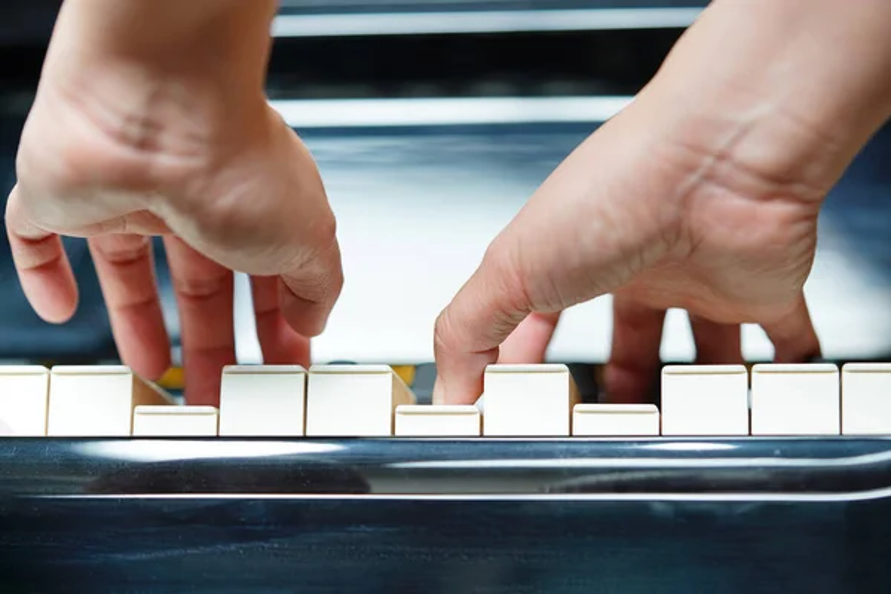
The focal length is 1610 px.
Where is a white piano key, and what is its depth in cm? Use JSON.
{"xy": [97, 400], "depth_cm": 42.9}
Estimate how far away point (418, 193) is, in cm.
57.1
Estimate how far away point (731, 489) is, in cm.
39.8
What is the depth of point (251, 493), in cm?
40.5
